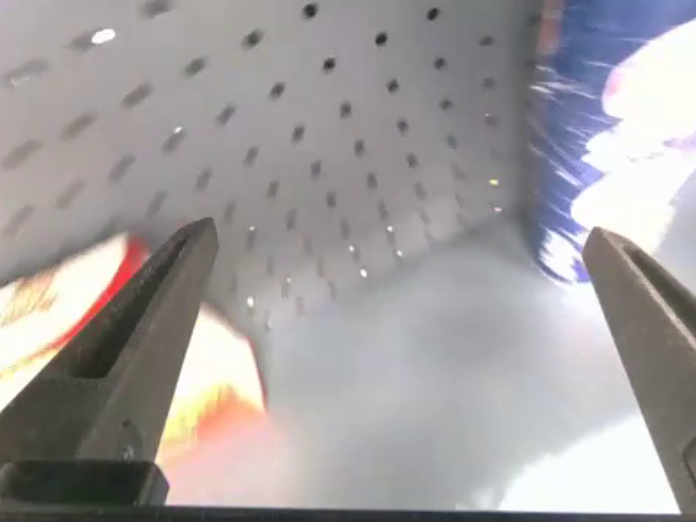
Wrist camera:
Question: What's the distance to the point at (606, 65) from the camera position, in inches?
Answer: 6.7 inches

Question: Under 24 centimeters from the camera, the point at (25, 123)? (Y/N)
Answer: Y

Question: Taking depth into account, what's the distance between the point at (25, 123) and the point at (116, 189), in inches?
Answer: 1.7 inches

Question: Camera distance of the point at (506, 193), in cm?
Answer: 31.9 centimeters

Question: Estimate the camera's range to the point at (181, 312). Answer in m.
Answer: 0.106 meters

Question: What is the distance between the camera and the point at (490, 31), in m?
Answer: 0.227 meters

